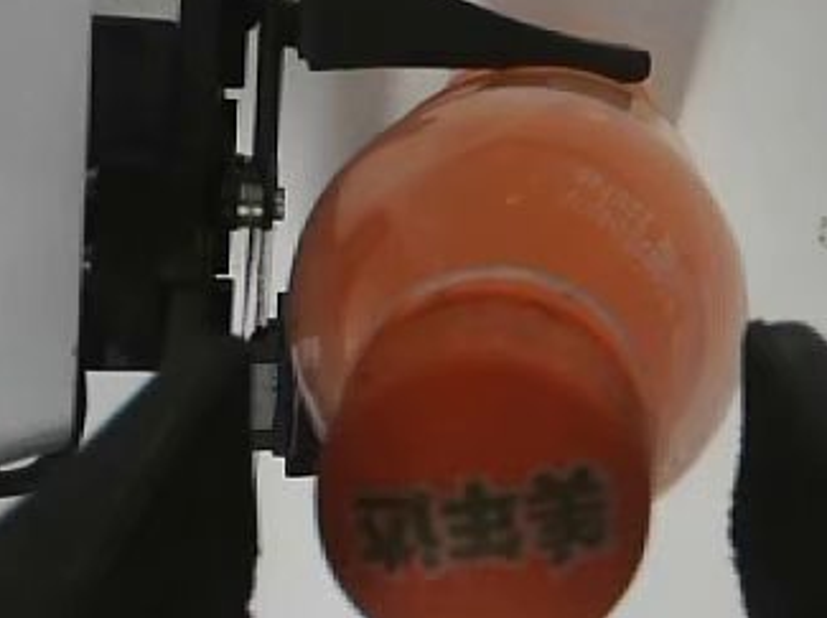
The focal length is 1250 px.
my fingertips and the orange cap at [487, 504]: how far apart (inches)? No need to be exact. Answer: Approx. 1 in.
